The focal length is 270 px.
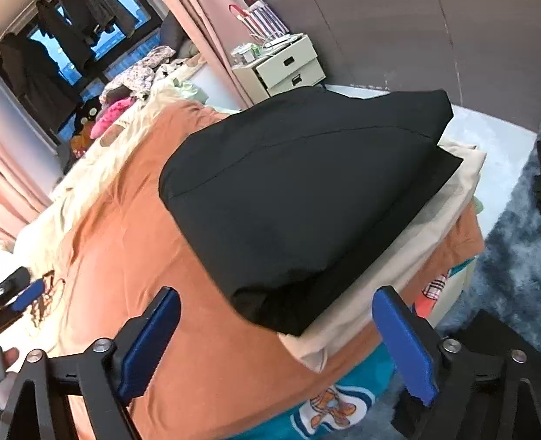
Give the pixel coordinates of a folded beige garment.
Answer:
[423, 239]

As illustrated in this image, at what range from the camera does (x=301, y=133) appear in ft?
0.951

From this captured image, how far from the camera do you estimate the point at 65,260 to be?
86.5cm

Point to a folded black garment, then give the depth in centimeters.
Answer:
[306, 196], 20.9 centimeters

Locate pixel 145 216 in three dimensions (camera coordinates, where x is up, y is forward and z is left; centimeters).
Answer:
(0.9, 68.6, 34.5)

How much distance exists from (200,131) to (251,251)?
0.297 meters

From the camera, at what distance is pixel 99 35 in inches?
54.36

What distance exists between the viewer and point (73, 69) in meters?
1.594

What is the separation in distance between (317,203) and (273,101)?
0.259 metres

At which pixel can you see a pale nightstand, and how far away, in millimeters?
(288,65), 1314 millimeters

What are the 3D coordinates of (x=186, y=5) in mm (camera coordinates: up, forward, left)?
(1270, 1165, 508)

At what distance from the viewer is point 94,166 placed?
1120mm

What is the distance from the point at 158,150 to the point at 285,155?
2.391 feet

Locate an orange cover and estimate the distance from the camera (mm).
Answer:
(119, 244), 684 mm

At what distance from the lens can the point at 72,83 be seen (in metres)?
1.656

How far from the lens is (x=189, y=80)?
1.543 metres

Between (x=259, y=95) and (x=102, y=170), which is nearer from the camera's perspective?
(x=102, y=170)

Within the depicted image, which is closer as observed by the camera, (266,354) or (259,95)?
(266,354)

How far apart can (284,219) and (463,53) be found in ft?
3.523

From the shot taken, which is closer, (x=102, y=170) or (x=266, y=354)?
(x=266, y=354)

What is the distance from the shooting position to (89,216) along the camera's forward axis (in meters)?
0.870

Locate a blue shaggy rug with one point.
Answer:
[532, 287]
